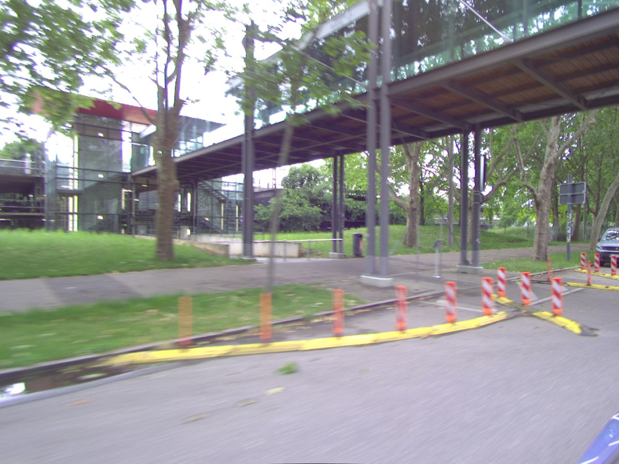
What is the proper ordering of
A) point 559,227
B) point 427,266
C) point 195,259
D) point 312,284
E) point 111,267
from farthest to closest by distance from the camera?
point 559,227, point 427,266, point 195,259, point 111,267, point 312,284

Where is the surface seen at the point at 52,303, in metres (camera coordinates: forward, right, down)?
(7.52, -4.96, 1.32)

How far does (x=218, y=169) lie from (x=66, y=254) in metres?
13.8

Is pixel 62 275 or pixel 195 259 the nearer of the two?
pixel 62 275

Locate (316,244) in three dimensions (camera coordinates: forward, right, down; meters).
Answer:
(23.35, 0.42, 0.70)

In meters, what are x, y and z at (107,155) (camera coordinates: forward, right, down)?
(27.96, -14.57, -5.32)

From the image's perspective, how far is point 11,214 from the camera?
3035cm

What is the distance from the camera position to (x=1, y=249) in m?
12.8

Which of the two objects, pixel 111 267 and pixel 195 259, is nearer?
pixel 111 267

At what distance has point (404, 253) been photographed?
787 inches

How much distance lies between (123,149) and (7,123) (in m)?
17.1

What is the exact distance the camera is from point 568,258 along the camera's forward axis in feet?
59.9

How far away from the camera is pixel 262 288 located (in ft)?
29.7

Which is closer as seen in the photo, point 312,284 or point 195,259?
point 312,284

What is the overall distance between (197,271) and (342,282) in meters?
4.51

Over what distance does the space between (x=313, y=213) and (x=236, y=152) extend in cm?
1918

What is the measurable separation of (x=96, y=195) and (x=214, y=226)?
29.8ft

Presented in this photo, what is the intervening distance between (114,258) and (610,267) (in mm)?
19327

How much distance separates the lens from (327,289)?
9.00m

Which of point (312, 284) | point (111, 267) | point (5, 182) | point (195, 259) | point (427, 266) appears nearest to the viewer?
point (312, 284)

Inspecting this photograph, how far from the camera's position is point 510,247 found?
89.6ft

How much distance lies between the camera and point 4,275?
986 cm

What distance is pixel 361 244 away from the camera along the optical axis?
23.4 metres
